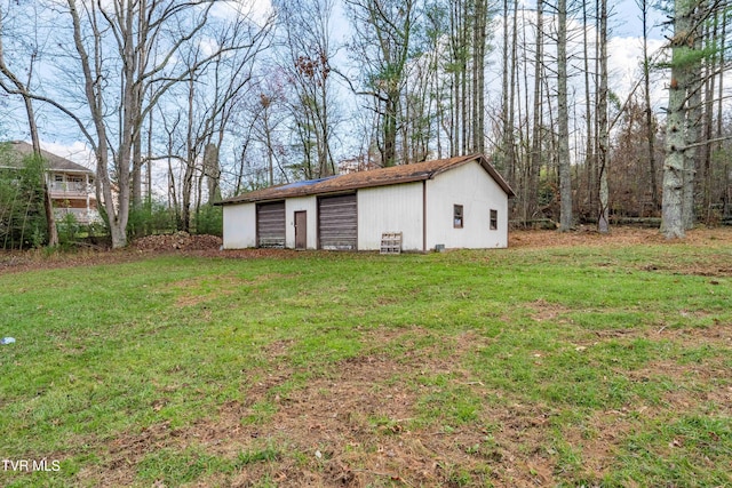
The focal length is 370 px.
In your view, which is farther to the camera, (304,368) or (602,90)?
(602,90)

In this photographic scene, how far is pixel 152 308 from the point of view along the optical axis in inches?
226

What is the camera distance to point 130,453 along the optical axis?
2.17 meters

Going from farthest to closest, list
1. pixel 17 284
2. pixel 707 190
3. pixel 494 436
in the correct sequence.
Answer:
1. pixel 707 190
2. pixel 17 284
3. pixel 494 436

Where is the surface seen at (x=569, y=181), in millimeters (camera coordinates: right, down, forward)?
(8316, -2577, 15148)

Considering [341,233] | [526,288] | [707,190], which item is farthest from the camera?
[707,190]

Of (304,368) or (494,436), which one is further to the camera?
(304,368)

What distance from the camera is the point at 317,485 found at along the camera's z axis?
6.07 feet

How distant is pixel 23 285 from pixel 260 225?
30.5ft

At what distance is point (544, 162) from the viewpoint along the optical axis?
22.0 metres

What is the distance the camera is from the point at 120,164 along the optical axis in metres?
16.2

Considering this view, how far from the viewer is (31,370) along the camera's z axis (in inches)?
136

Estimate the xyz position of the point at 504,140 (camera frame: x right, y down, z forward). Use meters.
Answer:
(7.67, -5.74, 20.41)

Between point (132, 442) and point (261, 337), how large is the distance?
185 centimetres

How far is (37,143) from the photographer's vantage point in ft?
53.9

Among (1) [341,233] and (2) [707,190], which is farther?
(2) [707,190]

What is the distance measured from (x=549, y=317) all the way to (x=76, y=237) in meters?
20.4

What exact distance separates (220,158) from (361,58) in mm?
10708

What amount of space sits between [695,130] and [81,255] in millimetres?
25996

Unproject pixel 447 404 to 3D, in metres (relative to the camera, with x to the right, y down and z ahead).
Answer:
(0.56, 1.10, 2.54)

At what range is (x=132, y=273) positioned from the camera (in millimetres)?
9430

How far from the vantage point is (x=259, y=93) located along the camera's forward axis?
22797mm

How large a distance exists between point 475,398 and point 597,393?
2.78 ft
